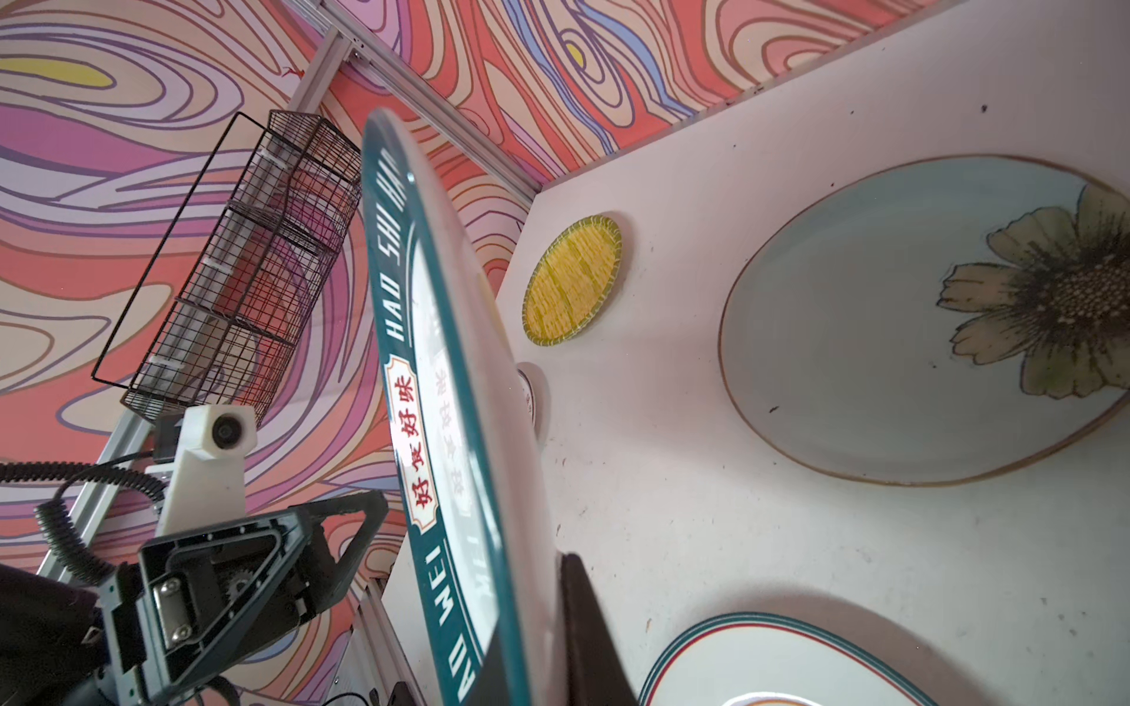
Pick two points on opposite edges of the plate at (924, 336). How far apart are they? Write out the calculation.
Actual size ≈ 19.8 cm
Edges: (924, 162), (924, 484)
Size in the image = 484 − 162 = 322 px
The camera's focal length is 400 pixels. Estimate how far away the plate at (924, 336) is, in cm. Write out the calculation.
Depth = focal length × actual size ÷ size in the image = 400 × 19.8 ÷ 322 = 24.6 cm
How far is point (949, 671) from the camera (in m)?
0.189
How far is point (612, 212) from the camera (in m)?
0.546
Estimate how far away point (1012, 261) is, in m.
0.218
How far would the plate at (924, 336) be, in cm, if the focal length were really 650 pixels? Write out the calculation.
Depth = focal length × actual size ÷ size in the image = 650 × 19.8 ÷ 322 = 40.0 cm
